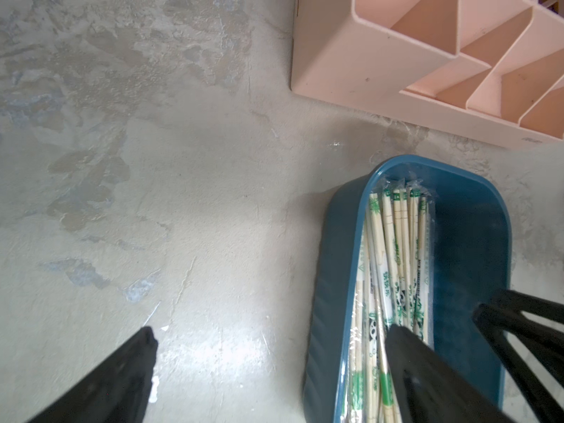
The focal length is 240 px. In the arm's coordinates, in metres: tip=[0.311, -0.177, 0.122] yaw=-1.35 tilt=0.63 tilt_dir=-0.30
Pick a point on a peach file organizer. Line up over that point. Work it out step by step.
Peach file organizer: pixel (489, 71)
Spot straight below the gripper: (232, 280)
Gap right in the picture ≈ 0.204 m
Gap up in the picture ≈ 0.162 m
Picture right, in the arm's axes = (cos(yaw), sin(yaw)) = (cos(-1.35), sin(-1.35)) = (0.219, -0.976)
Picture up, in the arm's axes = (-sin(yaw), cos(yaw)) = (0.976, 0.219)
Move = gap right × picture right + gap up × picture up = 0.204 × (0.219, -0.976) + 0.162 × (0.976, 0.219) = (0.203, -0.164) m
Target = tip + move = (0.311, -0.177) + (0.203, -0.164) = (0.514, -0.341) m
Distance to move = √(0.203² + (-0.164)²) = 0.261 m
Lined up before moving (within 0.02 m)? 0.261 ≥ 0.02, so no
